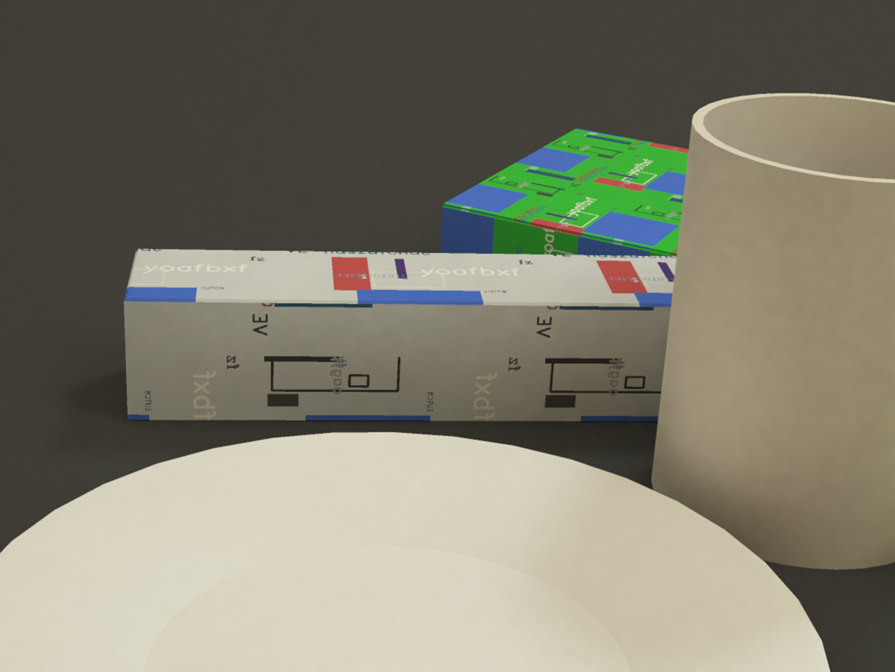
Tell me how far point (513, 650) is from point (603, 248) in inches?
9.29

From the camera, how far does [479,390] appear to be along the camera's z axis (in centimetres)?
51.1

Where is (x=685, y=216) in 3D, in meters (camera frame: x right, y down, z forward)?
(0.066, -0.033, 0.445)

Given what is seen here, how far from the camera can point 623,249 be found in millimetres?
593

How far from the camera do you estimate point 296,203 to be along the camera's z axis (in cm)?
70.6

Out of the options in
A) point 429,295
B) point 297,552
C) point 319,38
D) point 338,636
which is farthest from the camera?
point 319,38

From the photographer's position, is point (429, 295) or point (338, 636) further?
point (429, 295)

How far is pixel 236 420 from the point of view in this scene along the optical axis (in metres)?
0.508

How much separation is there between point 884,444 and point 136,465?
8.52 inches

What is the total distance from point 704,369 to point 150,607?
16.2 cm

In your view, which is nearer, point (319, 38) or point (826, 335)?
point (826, 335)

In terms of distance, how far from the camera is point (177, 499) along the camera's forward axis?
1.423 ft

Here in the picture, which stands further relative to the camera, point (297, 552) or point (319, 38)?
point (319, 38)

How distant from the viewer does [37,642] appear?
0.372 metres

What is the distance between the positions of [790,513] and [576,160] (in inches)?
11.00

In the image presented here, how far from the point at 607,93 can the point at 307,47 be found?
19.3 cm

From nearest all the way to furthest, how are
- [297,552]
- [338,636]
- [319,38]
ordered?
1. [338,636]
2. [297,552]
3. [319,38]

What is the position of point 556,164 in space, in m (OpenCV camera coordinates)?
(0.046, -0.073, 0.679)

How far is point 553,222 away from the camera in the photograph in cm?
60.9

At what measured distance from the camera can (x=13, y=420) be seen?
19.73 inches

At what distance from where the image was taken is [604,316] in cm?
50.5

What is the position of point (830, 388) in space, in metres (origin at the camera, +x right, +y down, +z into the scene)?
(0.101, 0.014, 0.421)

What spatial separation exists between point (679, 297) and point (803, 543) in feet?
0.250
